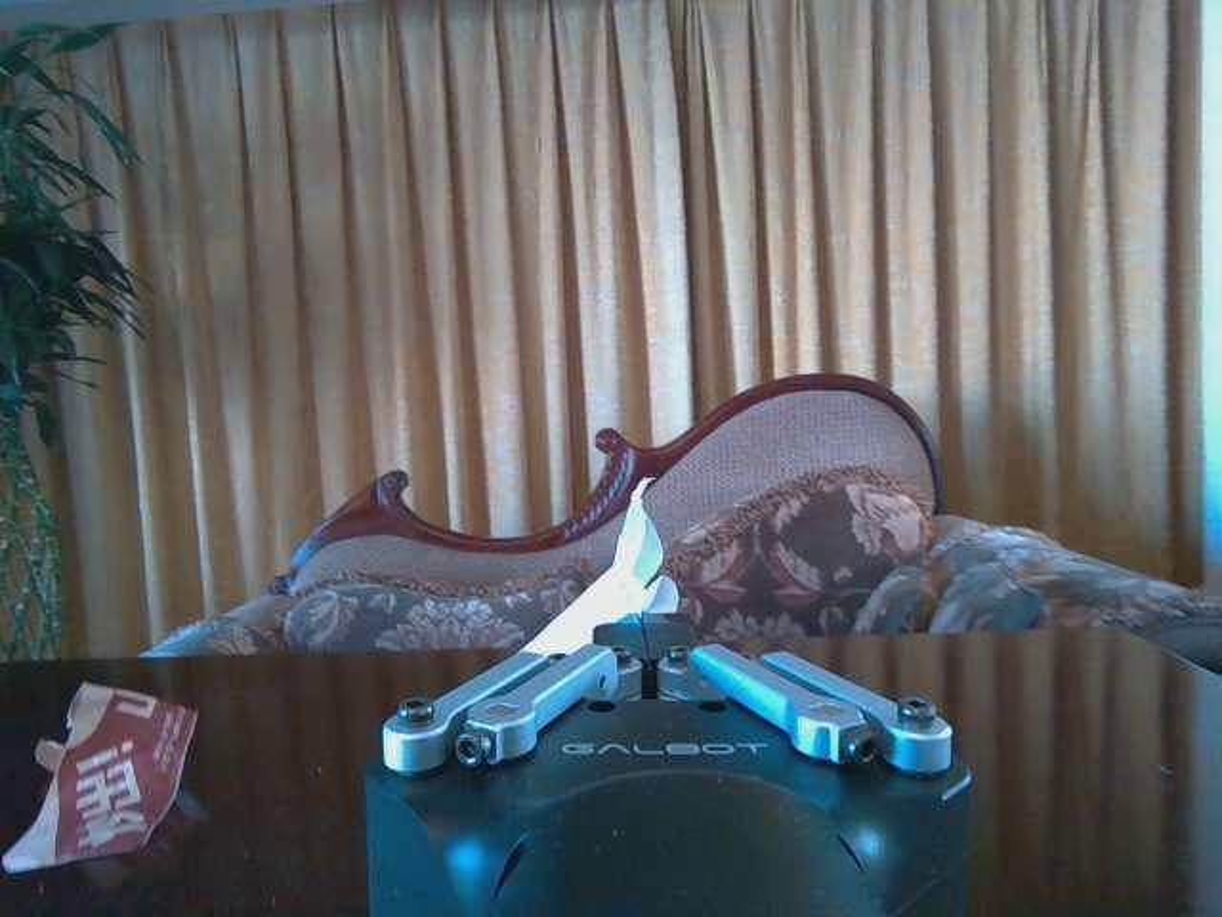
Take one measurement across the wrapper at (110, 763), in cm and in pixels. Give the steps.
True size ≈ 10.3 cm
Edges: (78, 861), (134, 692)
Size in the image = √((134 - 78)² + (861 - 692)²) = 178 px
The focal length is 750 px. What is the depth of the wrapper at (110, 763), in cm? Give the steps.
Depth = focal length · true size / size in the image = 750 · 10.3 / 178 = 43.4 cm
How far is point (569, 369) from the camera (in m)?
2.41
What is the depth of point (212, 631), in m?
1.59
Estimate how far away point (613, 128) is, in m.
2.34
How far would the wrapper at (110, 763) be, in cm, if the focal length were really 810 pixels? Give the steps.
Depth = focal length · true size / size in the image = 810 · 10.3 / 178 = 46.9 cm
